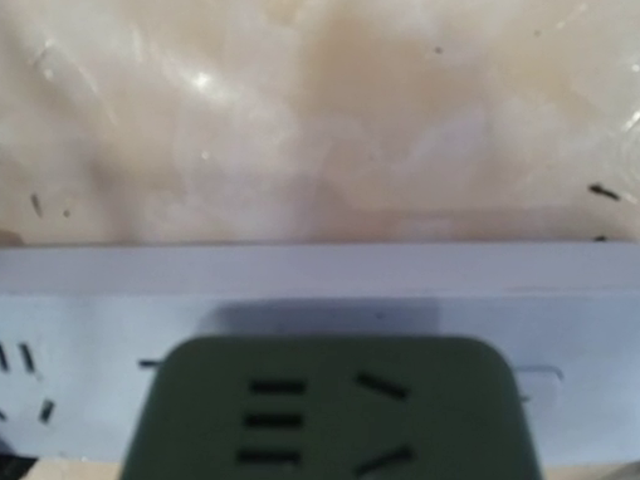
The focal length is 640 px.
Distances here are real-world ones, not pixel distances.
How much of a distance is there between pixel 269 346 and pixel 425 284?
0.034m

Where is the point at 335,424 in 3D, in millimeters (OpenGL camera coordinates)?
(2, -25, -83)

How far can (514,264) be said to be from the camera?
0.125 m

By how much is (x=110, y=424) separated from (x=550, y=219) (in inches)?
4.18

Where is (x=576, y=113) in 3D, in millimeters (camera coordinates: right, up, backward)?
(54, 27, -129)

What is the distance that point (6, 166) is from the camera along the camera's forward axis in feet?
0.459

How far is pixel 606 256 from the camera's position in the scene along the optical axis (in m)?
0.127

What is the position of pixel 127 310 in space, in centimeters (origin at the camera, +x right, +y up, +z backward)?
(-3.7, -1.3, -11.9)

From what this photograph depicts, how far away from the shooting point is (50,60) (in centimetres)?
13.0

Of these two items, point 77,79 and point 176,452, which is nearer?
point 176,452

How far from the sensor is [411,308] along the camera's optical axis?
11.6 cm

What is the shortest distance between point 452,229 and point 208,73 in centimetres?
6.2

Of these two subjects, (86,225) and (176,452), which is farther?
(86,225)

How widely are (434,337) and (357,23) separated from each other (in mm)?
64

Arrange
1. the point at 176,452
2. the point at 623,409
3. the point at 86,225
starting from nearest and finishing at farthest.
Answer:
the point at 176,452, the point at 623,409, the point at 86,225

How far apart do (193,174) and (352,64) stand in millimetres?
42

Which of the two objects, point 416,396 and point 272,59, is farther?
point 272,59

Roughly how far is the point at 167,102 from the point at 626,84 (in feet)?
0.318

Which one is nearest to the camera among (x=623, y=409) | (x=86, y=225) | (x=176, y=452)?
(x=176, y=452)

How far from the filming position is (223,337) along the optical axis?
0.336 feet

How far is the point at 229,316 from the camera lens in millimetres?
118

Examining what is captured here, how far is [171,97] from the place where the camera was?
0.132m

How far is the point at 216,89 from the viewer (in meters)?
0.131
